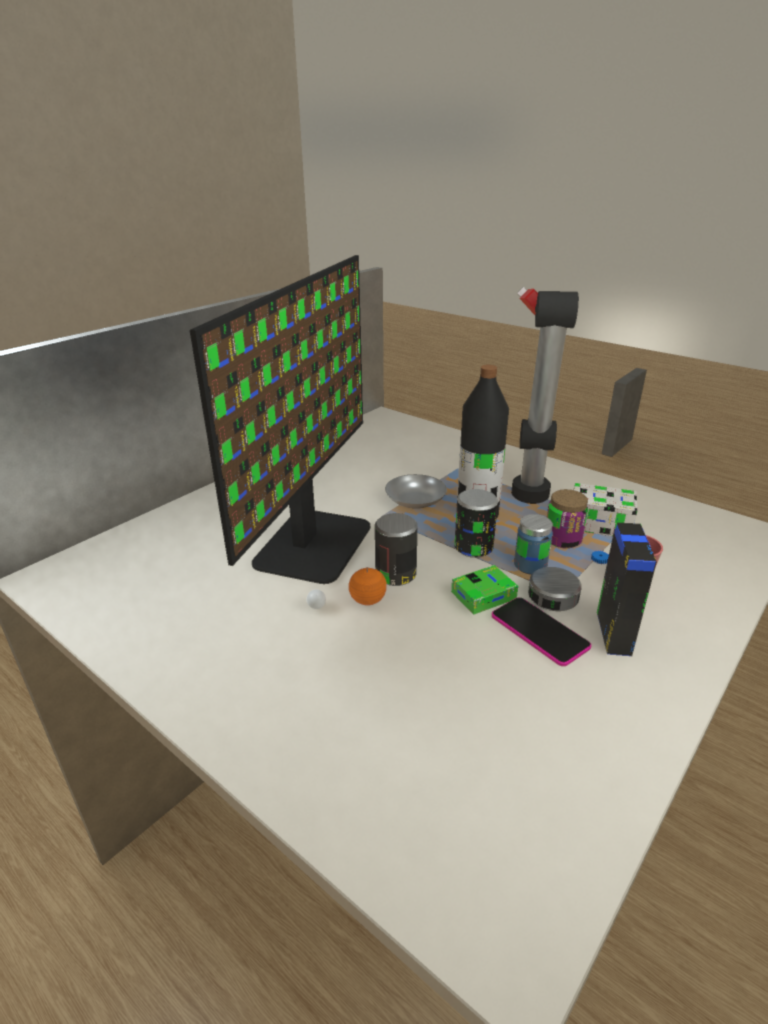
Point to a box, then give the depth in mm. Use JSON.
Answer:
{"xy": [607, 507], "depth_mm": 1211}

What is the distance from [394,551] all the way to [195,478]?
56.8 cm

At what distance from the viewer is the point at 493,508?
1.132 meters

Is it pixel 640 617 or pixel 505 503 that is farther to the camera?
pixel 505 503

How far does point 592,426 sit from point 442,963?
3.626 m

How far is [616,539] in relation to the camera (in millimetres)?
945

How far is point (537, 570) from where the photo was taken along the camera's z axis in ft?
3.562

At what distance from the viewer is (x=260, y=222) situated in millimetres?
5512

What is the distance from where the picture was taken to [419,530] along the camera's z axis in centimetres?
126.3

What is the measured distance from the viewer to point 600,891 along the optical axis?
66.2 centimetres

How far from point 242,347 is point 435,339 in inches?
193.10

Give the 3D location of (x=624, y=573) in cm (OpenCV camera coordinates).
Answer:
(33.8, 8.6, 89.0)

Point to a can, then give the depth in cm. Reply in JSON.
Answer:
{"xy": [475, 523], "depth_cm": 113.7}

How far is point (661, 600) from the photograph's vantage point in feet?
3.516

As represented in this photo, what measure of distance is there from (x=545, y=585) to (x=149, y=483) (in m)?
0.821

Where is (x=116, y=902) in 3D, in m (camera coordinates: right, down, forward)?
(-0.632, 0.923, 1.496)

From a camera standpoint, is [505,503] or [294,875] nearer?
[505,503]

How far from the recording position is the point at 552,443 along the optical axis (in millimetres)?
1280

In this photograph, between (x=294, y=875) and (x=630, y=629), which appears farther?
(x=294, y=875)
